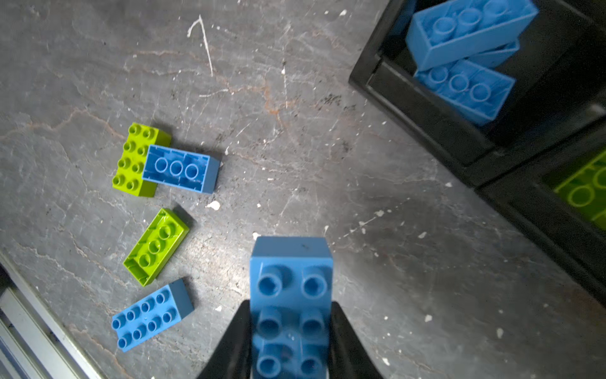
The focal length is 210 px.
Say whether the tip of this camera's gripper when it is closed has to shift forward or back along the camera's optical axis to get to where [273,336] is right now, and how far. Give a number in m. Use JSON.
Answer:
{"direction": "back", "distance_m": 0.020}

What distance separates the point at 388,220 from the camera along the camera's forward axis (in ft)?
0.60

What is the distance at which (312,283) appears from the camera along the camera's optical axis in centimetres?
7.8

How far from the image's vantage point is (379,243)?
0.18 meters

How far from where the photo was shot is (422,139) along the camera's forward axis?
15.8cm

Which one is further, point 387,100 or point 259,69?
point 259,69

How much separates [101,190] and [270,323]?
256mm

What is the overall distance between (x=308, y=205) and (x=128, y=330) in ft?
0.63

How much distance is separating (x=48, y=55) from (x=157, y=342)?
34.9 cm

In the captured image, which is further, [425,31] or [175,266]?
[175,266]

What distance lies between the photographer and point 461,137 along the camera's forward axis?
0.14 metres

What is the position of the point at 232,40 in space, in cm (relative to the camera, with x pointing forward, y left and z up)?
(22.3, 6.1, 14.8)

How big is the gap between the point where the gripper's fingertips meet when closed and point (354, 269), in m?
0.11

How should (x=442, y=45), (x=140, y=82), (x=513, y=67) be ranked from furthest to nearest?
(x=140, y=82), (x=513, y=67), (x=442, y=45)

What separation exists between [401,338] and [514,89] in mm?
212

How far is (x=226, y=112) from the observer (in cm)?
21.6

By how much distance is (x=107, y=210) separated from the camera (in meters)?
0.23

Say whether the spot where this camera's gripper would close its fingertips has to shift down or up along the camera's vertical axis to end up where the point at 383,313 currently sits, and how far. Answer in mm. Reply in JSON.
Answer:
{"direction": "down", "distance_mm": 46}

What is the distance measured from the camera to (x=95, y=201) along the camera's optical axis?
9.13 inches

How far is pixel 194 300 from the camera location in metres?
0.20

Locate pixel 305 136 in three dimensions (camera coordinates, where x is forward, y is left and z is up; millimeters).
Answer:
(201, -14, 47)

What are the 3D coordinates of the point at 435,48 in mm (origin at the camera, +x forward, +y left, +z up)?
(139, -95, 87)

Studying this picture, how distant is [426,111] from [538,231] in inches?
4.00

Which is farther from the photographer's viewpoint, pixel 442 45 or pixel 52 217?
pixel 52 217

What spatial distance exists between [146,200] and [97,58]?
0.18 m

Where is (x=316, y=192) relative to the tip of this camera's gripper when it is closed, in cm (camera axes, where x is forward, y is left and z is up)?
(10.0, -2.5, 4.8)

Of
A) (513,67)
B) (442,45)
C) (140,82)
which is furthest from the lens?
(140,82)
